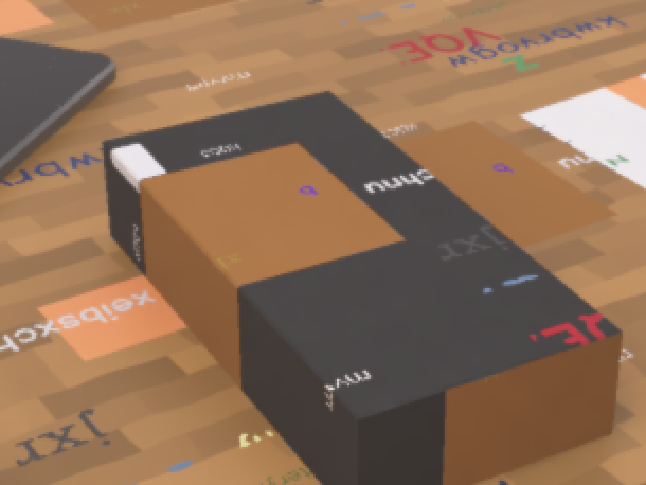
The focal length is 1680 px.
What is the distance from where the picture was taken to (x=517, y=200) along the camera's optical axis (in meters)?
0.602

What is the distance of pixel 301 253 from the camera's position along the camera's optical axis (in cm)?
49.9

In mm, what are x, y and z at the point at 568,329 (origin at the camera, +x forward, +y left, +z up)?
(463, -68, -24)

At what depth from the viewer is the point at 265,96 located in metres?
0.675

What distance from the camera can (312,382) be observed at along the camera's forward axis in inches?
17.73

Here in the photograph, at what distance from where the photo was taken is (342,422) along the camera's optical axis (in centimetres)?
43.9

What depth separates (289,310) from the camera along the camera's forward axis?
1.550 feet

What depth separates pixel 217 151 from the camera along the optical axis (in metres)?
0.555

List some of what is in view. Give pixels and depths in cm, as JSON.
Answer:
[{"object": "box", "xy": [361, 301], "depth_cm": 47.6}]

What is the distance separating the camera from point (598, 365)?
46.4 cm

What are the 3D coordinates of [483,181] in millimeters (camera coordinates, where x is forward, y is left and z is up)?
(615, -59, 23)
